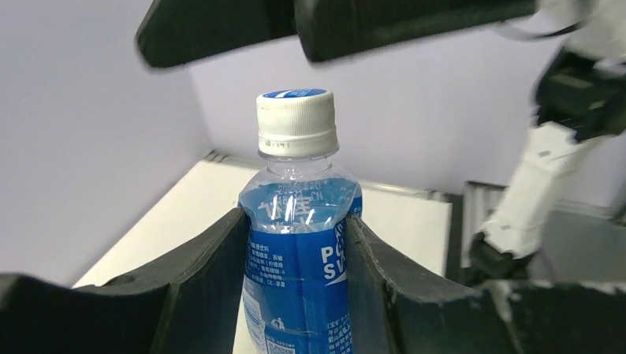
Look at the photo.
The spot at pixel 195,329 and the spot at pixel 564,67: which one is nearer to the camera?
spot at pixel 195,329
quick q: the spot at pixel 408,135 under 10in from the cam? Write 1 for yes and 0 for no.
0
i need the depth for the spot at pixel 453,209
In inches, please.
30.8
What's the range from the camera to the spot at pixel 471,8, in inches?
3.7
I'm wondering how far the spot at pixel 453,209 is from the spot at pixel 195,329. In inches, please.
31.0
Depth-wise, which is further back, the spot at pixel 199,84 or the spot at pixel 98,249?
spot at pixel 199,84
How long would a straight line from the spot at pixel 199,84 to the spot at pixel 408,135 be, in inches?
22.9
